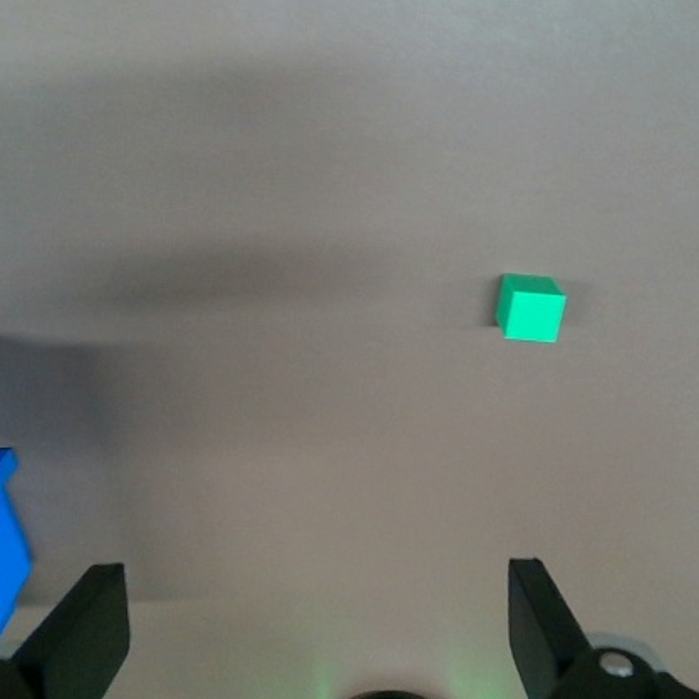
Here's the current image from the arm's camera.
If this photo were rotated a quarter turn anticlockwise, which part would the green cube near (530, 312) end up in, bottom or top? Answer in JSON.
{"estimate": "top"}

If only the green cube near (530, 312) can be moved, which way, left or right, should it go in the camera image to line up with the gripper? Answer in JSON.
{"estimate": "left"}

